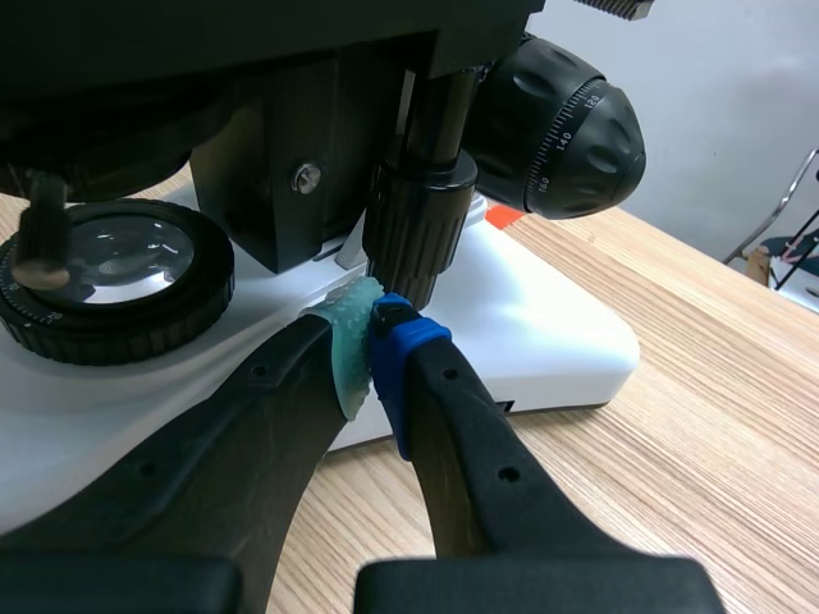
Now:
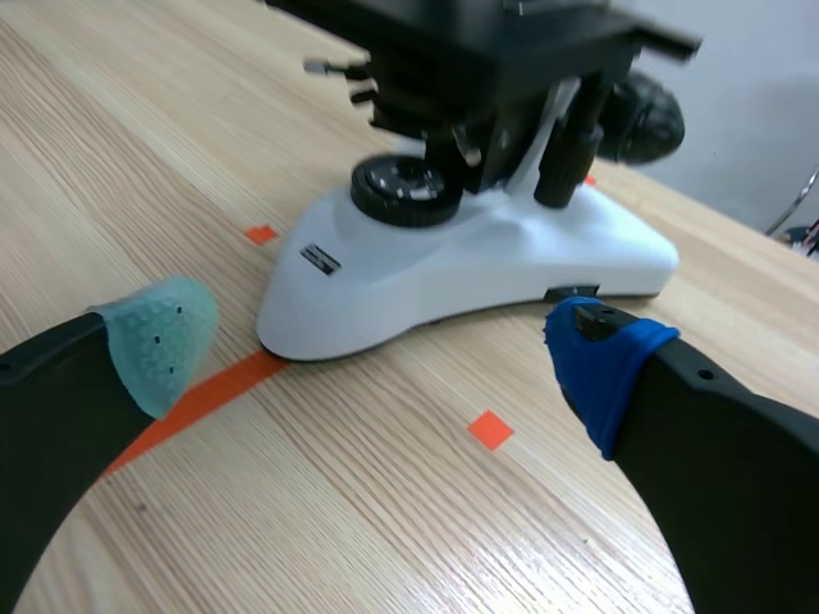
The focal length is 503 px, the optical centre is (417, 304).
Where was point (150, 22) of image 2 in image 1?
out of view
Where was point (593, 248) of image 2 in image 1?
[497, 349]
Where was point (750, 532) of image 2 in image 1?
on the gripper
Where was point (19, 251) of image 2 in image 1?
out of view
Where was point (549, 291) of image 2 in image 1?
hidden
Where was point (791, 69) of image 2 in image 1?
[768, 66]
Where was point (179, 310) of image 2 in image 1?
moved
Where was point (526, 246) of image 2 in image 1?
hidden
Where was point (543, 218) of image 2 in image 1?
hidden
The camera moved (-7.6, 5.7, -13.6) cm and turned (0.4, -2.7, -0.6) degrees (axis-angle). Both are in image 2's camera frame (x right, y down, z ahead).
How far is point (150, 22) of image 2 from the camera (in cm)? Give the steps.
Match in image 1: out of view, so can't triangulate
Depth ~ 63.0 cm
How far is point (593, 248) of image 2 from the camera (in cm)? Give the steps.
Match in image 1: (497, 349)
Lens distortion: small
Corrected for the turn = (497, 349) rotated by (-0.4, 2.7, 0.6) degrees = (521, 354)
Parallax in y = 354 - 248 = 106 px
Pixels from centre = 354 - 304 = 50 px
Depth = (focal length * move down - pixels from centre * move ahead) / parallax = (503 * 5.7 - 50 * (-13.6)) / 106 = (2867.1 - (-680)) / 106 = 3547.1 / 106 = 33.5 cm
